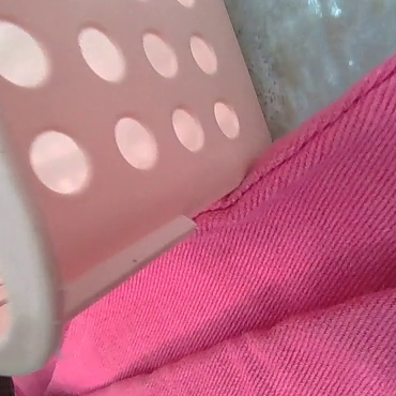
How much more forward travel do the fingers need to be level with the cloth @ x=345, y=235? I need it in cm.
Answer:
Roughly 2.7 centimetres
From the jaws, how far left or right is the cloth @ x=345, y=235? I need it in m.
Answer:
0.035 metres right
